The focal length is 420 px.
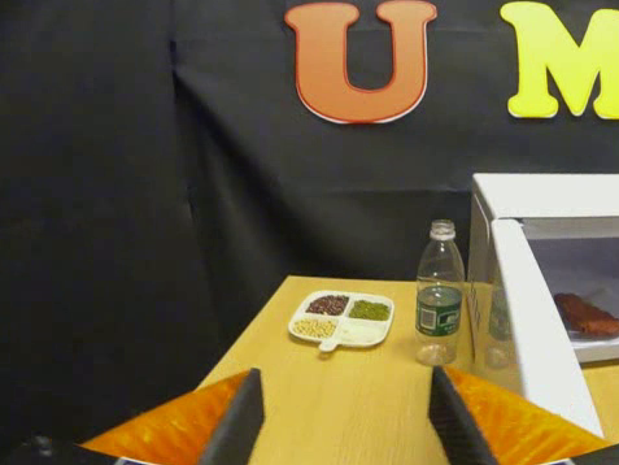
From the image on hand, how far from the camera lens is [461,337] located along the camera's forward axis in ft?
1.87

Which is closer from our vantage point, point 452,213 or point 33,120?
point 33,120

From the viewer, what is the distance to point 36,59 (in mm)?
542

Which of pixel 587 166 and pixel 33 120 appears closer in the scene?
pixel 33 120

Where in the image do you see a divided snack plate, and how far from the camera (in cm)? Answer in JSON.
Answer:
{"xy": [343, 318], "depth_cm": 64.2}

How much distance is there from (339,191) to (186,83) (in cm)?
41.5

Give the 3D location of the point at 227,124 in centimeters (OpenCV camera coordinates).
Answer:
(-17.3, -24.9, 81.8)

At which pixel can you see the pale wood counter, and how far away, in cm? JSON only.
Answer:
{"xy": [338, 446], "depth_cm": 39.7}

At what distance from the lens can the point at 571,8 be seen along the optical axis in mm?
652

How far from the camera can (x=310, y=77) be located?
0.79 m

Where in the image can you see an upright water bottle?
(439, 296)

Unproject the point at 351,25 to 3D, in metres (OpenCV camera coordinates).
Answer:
(0.076, -0.483, 0.755)

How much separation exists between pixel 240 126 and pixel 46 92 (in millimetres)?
404

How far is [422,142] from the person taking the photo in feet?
2.60

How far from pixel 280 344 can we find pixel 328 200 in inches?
14.49

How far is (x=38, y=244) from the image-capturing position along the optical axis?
0.62 meters

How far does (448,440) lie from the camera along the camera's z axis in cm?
11.4

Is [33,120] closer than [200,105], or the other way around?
[33,120]

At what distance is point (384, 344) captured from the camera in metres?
0.59

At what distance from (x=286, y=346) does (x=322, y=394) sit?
4.98 inches
